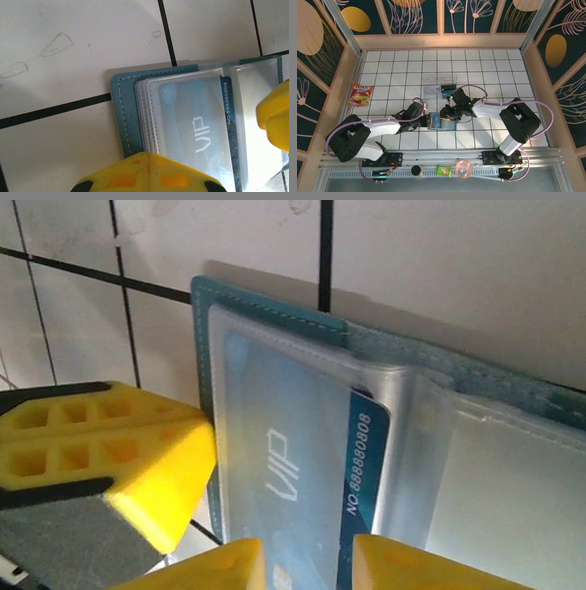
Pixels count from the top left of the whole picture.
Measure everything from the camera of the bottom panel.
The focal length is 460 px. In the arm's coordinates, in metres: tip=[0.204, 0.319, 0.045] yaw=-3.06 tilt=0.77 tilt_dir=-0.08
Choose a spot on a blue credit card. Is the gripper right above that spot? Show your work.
Blue credit card: pixel (362, 457)
Spot straight below the gripper: (362, 519)
Gap right in the picture ≈ 0.000 m
Gap up in the picture ≈ 0.016 m
Picture right, in the arm's axes = (cos(yaw), sin(yaw)) = (cos(-3.06), sin(-3.06)) = (-0.997, -0.082)
Picture up, in the arm's axes = (-sin(yaw), cos(yaw)) = (0.082, -0.997)
Move = gap right × picture right + gap up × picture up = 0.000 × (-0.997, -0.082) + 0.016 × (0.082, -0.997) = (0.001, -0.016) m
New position = tip + move = (0.204, 0.319) + (0.001, -0.016) = (0.205, 0.303) m
Length of the move = √(0.001² + (-0.016)²) = 0.016 m
Lined up (within 0.02 m)? 0.016 < 0.02, so yes
